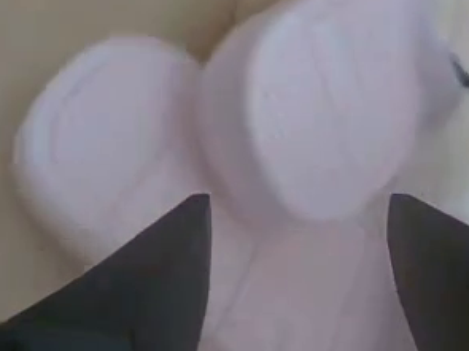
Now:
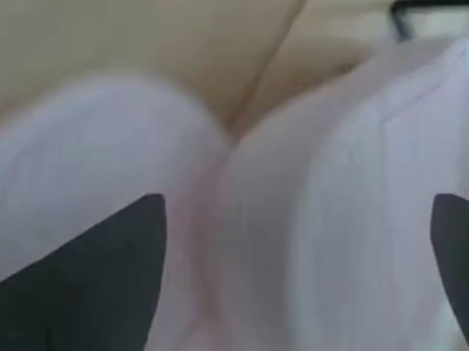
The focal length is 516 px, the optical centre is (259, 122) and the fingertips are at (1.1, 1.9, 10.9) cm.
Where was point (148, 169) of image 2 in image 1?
[154, 104]
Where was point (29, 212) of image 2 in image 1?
[75, 149]
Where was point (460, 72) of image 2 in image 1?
out of view
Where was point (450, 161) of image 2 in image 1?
[398, 46]
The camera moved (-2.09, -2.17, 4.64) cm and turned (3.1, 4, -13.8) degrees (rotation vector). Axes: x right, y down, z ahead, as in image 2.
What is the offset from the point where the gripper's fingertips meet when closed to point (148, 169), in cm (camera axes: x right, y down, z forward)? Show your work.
In image 1: (154, 104)
Lens distortion: small
With the camera's turn undone = (154, 104) rotated by (-3.1, -4, 13.8) degrees = (121, 102)
Disparity in y = 102 − 169 = -67 px
Pixels from centre = 102 − 122 = -20 px
Depth = (focal length × move down − pixels from centre × move ahead) ÷ disparity = (516 × (-2.17) − (-20) × 4.64) ÷ (-67) = (-1119.72 − (-92.8)) ÷ (-67) = -1026.92 ÷ (-67) = 15.3 cm
Right of the camera = (x − centre x) × depth ÷ focal length = (148 − 259) × 15.3 ÷ 516 = -3.3 cm
Down from the camera = (y − centre y) × depth ÷ focal length = (169 − 122) × 15.3 ÷ 516 = 1.4 cm
Offset = (right, down, depth) − fingertips = (-3.3, 1.4, 15.3) − (1.1, 1.9, 10.9) = (-4.4, -0.5, 4.4) cm
Would the fingertips close on that exact spot? no
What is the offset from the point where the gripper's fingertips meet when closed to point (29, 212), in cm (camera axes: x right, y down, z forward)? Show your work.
In image 1: (75, 149)
Lens distortion: small
With the camera's turn undone = (75, 149) rotated by (-3.1, -4, 13.8) degrees = (29, 127)
Disparity in y = 127 − 212 = -85 px
Pixels from centre = 127 − 122 = 5 px
Depth = (focal length × move down − pixels from centre × move ahead) ÷ disparity = (516 × (-2.17) − 5 × 4.64) ÷ (-85) = (-1119.72 − 23.2) ÷ (-85) = -1142.92 ÷ (-85) = 13.4 cm
Right of the camera = (x − centre x) × depth ÷ focal length = (29 − 259) × 13.4 ÷ 516 = -6.0 cm
Down from the camera = (y − centre y) × depth ÷ focal length = (212 − 122) × 13.4 ÷ 516 = 2.3 cm
Offset = (right, down, depth) − fingertips = (-6.0, 2.3, 13.4) − (1.1, 1.9, 10.9) = (-7.1, 0.4, 2.5) cm
Would the fingertips close on that exact spot? no
